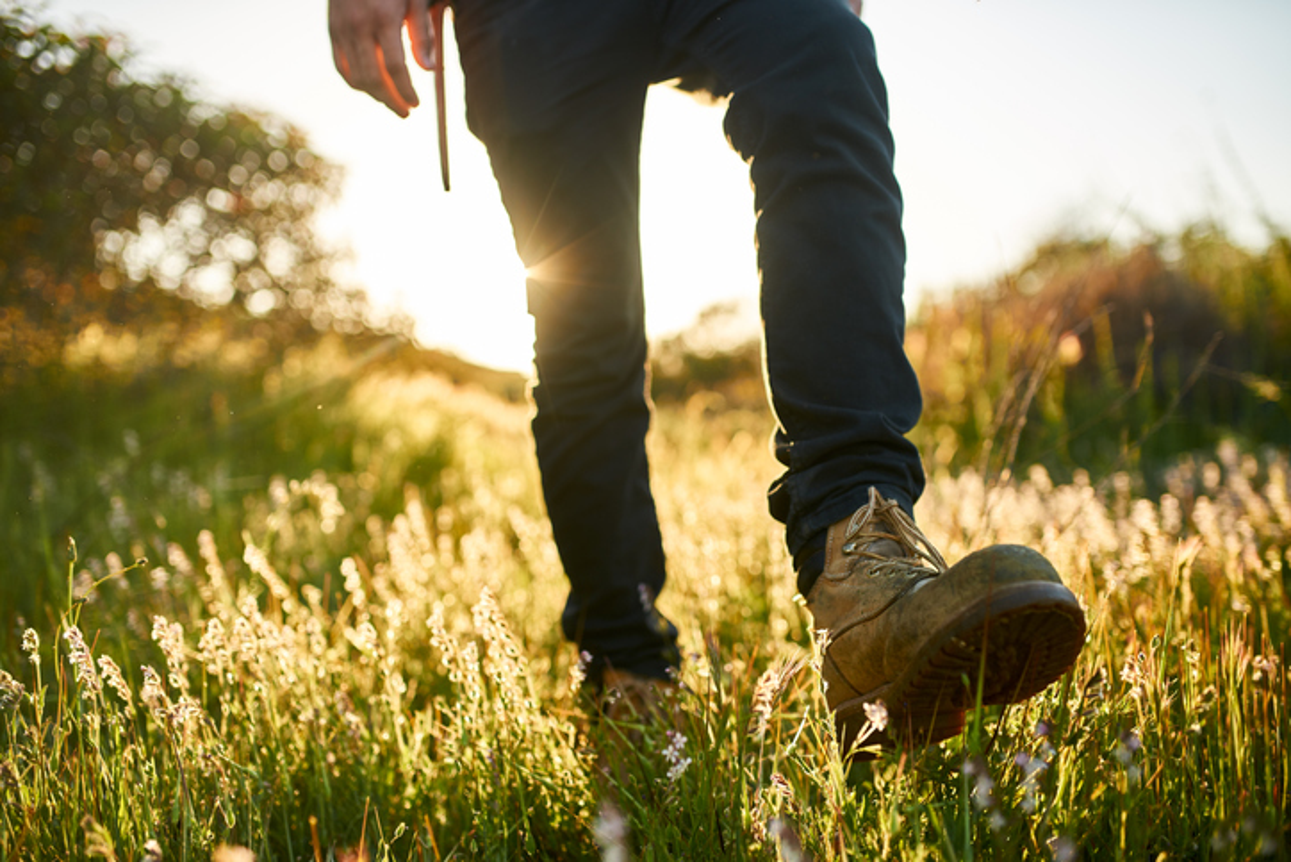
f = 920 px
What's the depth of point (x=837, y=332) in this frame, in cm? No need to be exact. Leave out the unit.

83

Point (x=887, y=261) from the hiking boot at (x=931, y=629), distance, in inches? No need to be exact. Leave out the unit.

14

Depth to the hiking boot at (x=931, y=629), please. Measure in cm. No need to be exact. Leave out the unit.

67

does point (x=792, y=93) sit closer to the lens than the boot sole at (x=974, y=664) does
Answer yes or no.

No.

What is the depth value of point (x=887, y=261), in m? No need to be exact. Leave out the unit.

0.85

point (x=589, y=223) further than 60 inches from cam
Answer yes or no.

No.

